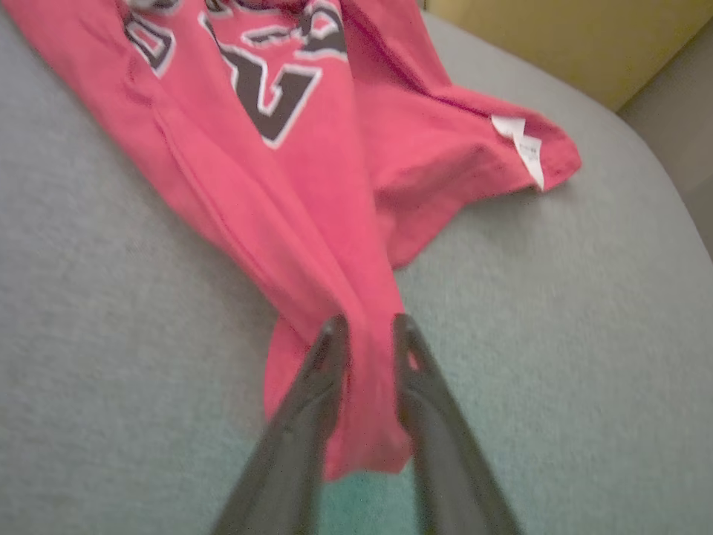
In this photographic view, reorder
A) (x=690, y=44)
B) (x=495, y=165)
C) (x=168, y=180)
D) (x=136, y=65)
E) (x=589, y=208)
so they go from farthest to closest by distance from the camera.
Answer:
(x=690, y=44) → (x=589, y=208) → (x=495, y=165) → (x=136, y=65) → (x=168, y=180)

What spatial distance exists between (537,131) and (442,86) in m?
0.073

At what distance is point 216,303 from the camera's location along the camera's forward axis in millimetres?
145

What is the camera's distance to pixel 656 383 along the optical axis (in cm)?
20.3

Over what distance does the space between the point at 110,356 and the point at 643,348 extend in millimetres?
275

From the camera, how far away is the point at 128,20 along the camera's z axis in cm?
19.3

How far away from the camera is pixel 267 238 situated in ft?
0.433

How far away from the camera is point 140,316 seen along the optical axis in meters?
0.135

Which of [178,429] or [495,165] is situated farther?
[495,165]

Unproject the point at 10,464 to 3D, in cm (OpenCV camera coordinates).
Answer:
(-11.0, 6.2, 10.8)

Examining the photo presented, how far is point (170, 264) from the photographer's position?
0.146 metres

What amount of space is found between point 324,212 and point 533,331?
12.7 centimetres

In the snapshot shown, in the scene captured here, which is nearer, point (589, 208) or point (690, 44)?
point (589, 208)

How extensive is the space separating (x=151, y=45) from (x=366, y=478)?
22.0 cm

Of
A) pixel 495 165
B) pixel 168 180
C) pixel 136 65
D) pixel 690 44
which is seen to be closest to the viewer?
pixel 168 180

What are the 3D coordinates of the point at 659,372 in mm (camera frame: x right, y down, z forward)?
(183, 63, 208)

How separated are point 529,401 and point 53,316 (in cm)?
20.0

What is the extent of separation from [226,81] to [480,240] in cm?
14.8

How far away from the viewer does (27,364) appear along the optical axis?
11.9cm

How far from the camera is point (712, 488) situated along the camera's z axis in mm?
182

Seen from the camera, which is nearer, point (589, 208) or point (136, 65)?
point (136, 65)

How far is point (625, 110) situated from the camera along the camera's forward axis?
1.773ft

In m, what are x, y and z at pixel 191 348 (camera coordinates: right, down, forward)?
(-0.062, 0.030, 0.136)
